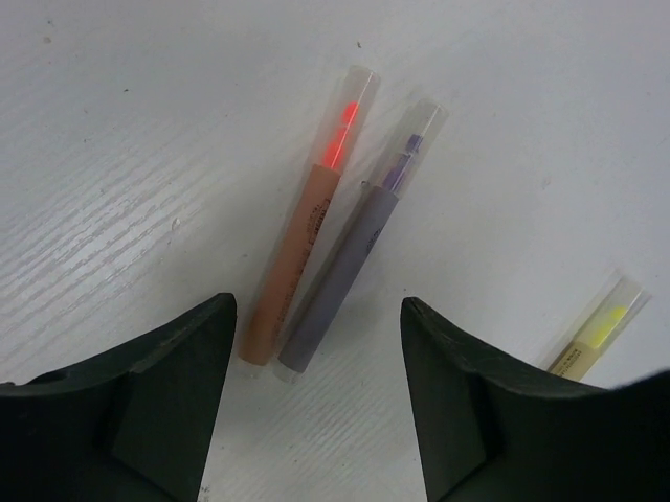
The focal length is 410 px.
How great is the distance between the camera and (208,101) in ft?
0.46

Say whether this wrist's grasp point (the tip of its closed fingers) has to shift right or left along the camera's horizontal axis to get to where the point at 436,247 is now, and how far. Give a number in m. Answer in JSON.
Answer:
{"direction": "right", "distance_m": 0.049}

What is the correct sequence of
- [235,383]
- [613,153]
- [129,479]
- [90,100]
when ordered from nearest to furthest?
[129,479], [90,100], [235,383], [613,153]

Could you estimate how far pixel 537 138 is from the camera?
0.572 ft

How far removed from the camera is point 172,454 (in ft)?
0.30

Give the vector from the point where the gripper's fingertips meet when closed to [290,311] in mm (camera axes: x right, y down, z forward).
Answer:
(-10, 3, 6)

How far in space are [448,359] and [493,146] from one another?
114 mm

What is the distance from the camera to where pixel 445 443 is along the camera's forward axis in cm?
9.1

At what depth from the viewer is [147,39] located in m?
0.13

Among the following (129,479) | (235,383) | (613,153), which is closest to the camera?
(129,479)

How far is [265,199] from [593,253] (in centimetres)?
15.2

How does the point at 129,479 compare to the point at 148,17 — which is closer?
the point at 129,479

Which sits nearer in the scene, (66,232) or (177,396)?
(177,396)

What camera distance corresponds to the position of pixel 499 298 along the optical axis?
0.18 meters

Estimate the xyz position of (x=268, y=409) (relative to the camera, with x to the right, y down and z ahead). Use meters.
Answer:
(-0.024, 0.059, 0.158)

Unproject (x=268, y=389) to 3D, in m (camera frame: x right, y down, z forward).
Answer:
(-0.024, 0.051, 0.157)

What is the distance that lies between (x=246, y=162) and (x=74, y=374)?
9.2 cm

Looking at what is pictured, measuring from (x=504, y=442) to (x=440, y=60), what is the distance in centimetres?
14.5

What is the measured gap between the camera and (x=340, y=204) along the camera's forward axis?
15.6cm

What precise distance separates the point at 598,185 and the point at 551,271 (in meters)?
0.04

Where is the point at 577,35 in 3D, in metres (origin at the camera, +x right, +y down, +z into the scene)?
(0.106, -0.096, 0.174)

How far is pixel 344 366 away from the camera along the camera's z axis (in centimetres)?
16.4

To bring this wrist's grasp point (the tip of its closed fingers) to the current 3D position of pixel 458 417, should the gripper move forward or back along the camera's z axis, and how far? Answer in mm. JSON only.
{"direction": "back", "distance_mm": 67}

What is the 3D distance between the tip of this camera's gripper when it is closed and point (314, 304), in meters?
0.007

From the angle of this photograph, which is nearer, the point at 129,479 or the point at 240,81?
the point at 129,479

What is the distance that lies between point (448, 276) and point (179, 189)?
0.11 meters

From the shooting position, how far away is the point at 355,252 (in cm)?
15.8
